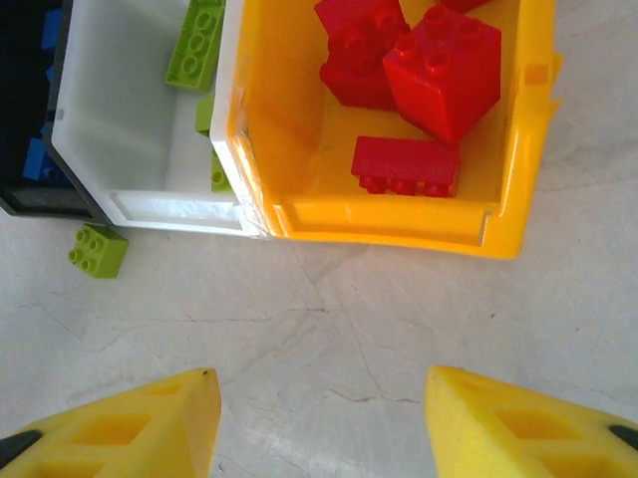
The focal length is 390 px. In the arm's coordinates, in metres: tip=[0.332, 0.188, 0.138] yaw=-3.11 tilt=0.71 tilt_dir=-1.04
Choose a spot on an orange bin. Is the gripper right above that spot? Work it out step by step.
Orange bin: pixel (384, 219)
Going straight down, the gripper lands at: (409, 338)
Offset right in the picture ≈ -0.002 m
Offset up in the picture ≈ 0.057 m
Picture right, in the arm's axes = (cos(yaw), sin(yaw)) = (cos(-3.11), sin(-3.11)) = (-1.000, -0.032)
Picture up, in the arm's axes = (-sin(yaw), cos(yaw)) = (0.032, -1.000)
Move = offset right * picture right + offset up * picture up = -0.002 * (-1.000, -0.032) + 0.057 * (0.032, -1.000) = (0.004, -0.057) m
Target = tip + move = (0.332, 0.188) + (0.004, -0.057) = (0.336, 0.131) m
Distance to move = sqrt(0.004^2 + (-0.057)^2) = 0.057 m
Lined up (within 0.02 m)? 0.057 >= 0.02, so no
